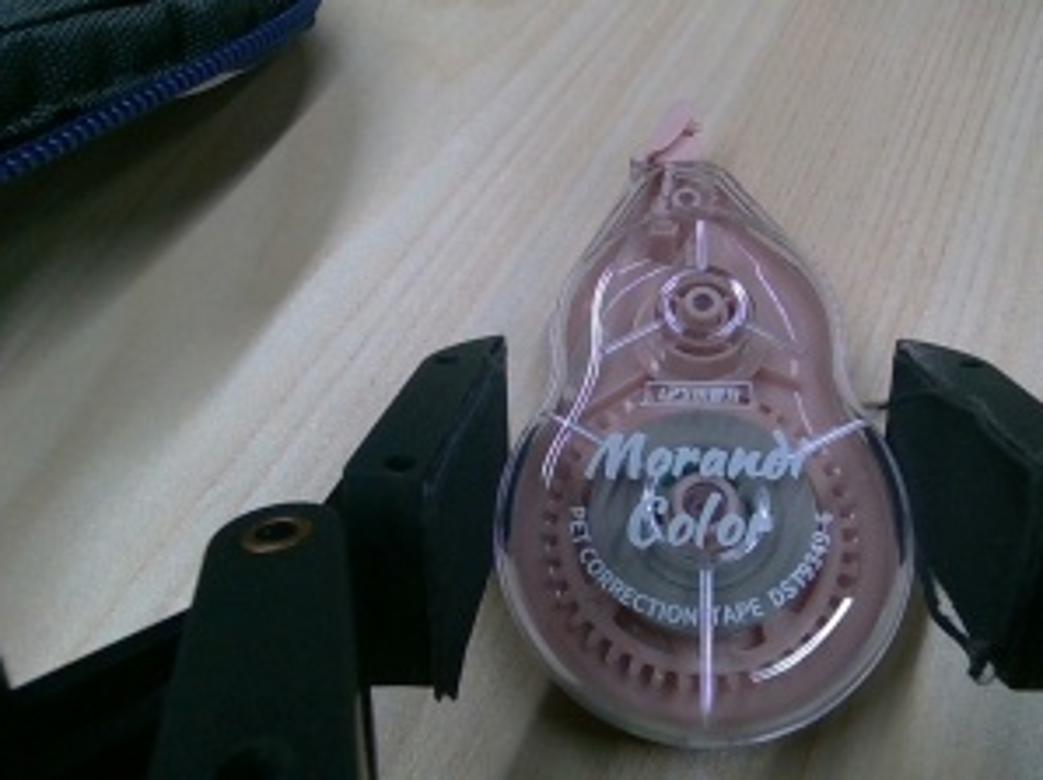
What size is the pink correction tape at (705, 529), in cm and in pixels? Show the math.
Physical size ≈ 6.0 cm
Edge pixels: (586, 254), (783, 733)
Apparent size = √((783 - 586)² + (733 - 254)²) = 518 px
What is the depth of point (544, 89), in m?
0.147
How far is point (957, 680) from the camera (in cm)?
9.8
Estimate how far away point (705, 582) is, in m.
0.075
